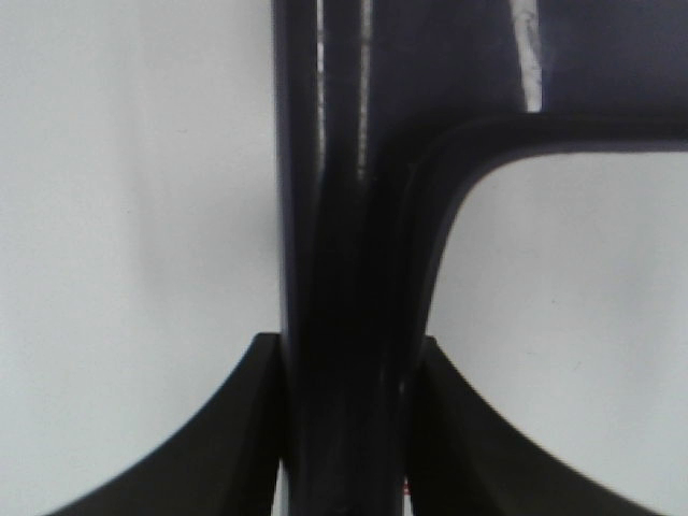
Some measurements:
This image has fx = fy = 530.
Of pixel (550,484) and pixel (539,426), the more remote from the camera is pixel (539,426).
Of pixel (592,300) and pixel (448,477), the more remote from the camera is pixel (592,300).
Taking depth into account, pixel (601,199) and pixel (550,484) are 13 centimeters apart.
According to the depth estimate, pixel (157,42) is 16 centimeters from the camera.
